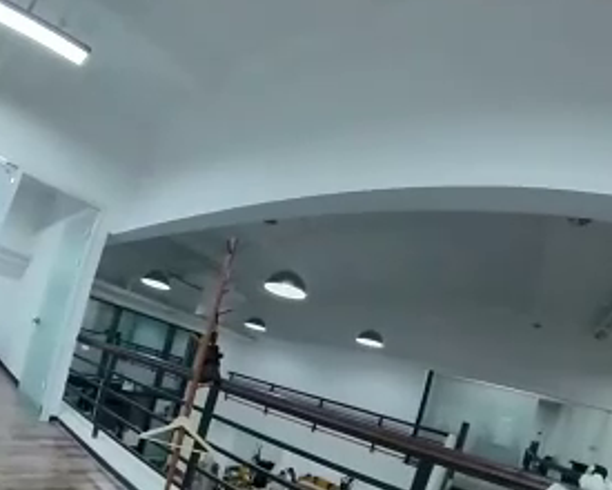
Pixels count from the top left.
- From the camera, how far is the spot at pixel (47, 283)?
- The depth is 130.0in.
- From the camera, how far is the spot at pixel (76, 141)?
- The depth is 118.5in.
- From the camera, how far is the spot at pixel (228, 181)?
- The depth is 100.9in.
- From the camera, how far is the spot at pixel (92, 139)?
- The depth is 124.1in.
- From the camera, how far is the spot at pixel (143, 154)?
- The depth is 143.0in.
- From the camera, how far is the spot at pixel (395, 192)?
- The depth is 72.2in.
